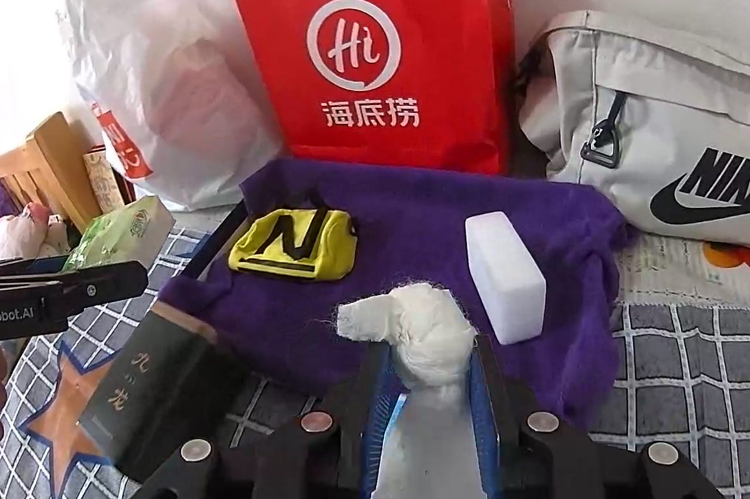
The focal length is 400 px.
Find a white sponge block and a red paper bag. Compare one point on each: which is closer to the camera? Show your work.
White sponge block: at (505, 273), depth ~ 23.8 cm
Red paper bag: at (376, 13), depth ~ 26.8 cm
Depths: 23.8 < 26.8
Closer to the camera: white sponge block
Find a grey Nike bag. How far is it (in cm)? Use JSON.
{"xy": [707, 139], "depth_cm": 24.3}
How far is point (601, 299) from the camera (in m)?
0.242
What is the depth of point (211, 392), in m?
0.226
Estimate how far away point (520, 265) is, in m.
0.238
